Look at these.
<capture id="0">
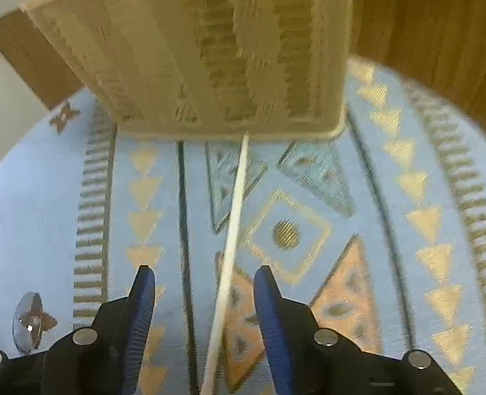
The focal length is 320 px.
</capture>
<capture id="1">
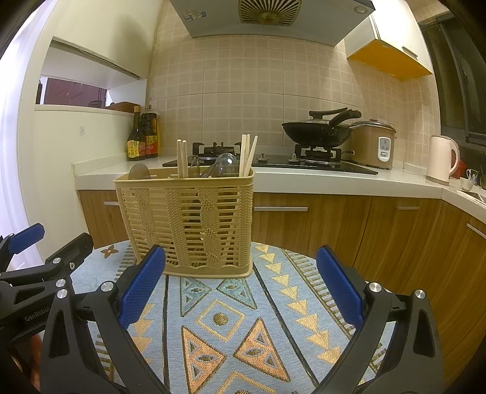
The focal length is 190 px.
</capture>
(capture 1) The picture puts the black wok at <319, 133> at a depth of twenty-five inches.
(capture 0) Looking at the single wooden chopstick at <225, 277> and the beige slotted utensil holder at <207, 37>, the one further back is the single wooden chopstick.
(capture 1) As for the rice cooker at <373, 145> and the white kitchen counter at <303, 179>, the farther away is the rice cooker.
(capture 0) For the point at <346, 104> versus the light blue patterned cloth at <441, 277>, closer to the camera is the light blue patterned cloth at <441, 277>.
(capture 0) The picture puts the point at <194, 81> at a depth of seven inches.
